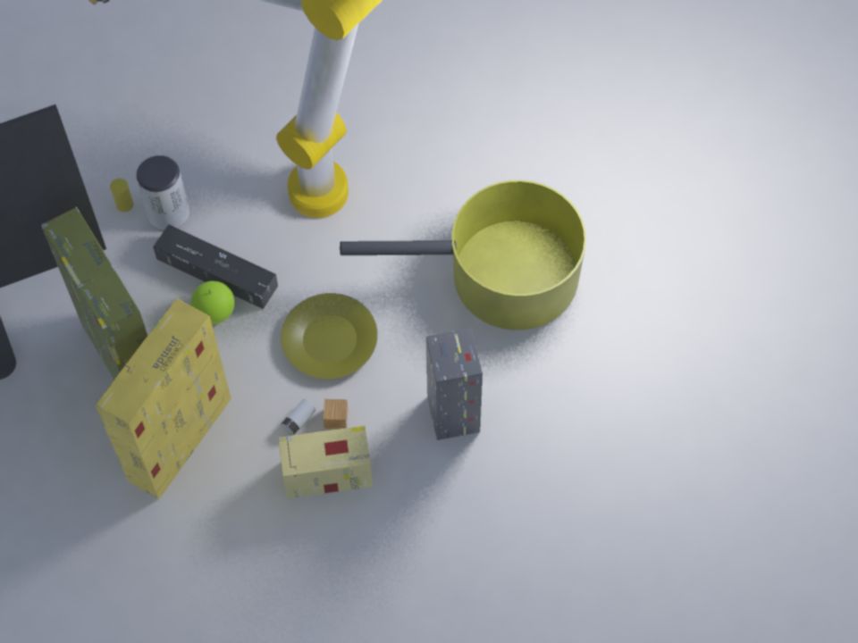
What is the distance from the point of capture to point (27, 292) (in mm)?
2623

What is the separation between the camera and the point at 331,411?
248.8 cm

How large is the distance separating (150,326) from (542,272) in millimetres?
606

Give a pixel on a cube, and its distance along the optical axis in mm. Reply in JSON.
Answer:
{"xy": [335, 413], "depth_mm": 2486}

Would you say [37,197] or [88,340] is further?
[88,340]

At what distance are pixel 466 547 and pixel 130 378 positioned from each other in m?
0.539

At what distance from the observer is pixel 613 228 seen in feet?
8.751

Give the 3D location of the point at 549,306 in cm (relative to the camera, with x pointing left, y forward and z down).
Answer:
(-17.9, 253.8, -2.2)

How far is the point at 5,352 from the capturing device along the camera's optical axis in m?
2.564

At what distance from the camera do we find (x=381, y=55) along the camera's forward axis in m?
2.826

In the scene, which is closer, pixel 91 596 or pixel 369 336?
pixel 91 596

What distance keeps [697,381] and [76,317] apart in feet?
3.103

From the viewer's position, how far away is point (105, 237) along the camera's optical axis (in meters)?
2.667

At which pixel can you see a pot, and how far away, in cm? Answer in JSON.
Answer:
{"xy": [506, 253], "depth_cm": 264.3}

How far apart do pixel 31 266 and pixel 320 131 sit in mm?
464

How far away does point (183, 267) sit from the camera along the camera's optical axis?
2.621 m

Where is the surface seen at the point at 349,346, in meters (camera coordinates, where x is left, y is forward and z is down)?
(0.119, 2.570, 0.037)

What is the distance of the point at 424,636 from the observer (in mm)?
2364

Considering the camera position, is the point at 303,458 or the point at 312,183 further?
the point at 312,183
